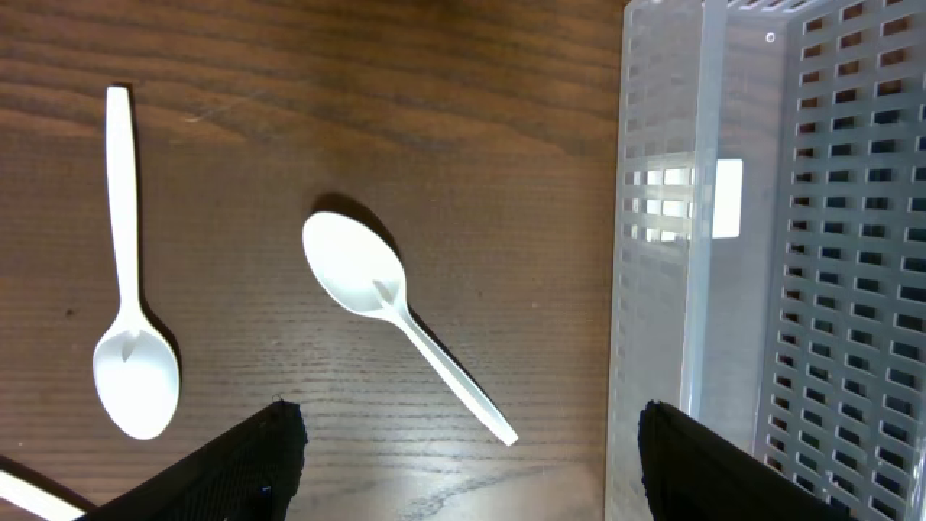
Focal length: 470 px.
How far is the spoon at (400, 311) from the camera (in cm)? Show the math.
Real span ≈ 14.7 cm
Edge pixels: (308, 219), (497, 409)
Span in the image = √((497 − 308)² + (409 − 219)²) = 268 px
Depth = focal length × real span / span in the image = 470 × 14.7 / 268 = 25.8 cm
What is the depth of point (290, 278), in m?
0.24
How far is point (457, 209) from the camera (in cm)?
24.9
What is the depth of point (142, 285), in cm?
22.7
